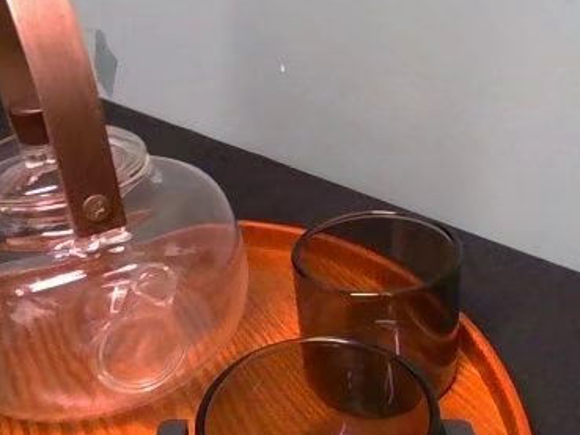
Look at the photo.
The surface at (525, 325) vs the surface at (373, 416): is the first one farther from the camera? True or false?
True.
does the surface at (560, 25) sit closer to the lens than the surface at (455, 101) does
True or false?
True.
In this picture, how far from the camera is the surface at (389, 332) (metres)? Round it. Leave out the unit.
0.23
